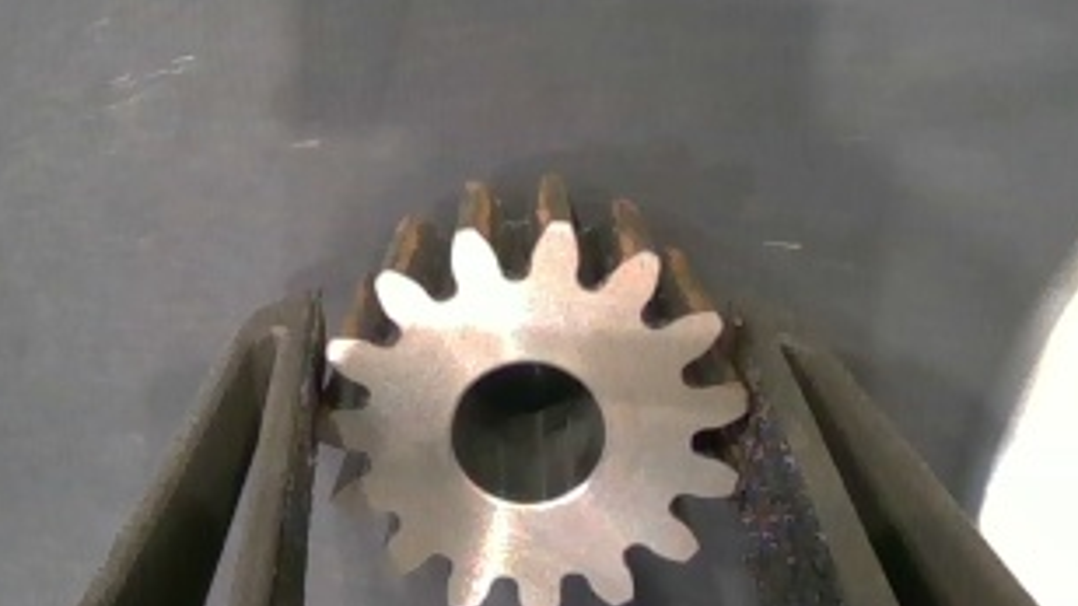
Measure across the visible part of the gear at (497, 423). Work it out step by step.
Physical size ≈ 4.1 cm
Endpoints: (366, 502), (705, 299)
Size in the image = √((705 − 366)² + (502 − 299)²) = 395 px
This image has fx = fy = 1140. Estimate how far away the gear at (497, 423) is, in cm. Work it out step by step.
Depth = focal length × physical size / size in the image = 1140 × 4.1 / 395 = 11.8 cm
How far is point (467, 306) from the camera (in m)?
0.113
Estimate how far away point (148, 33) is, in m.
0.128
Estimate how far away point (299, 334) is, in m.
0.115
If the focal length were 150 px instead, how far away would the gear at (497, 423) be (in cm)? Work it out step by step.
Depth = focal length × physical size / size in the image = 150 × 4.1 / 395 = 1.6 cm
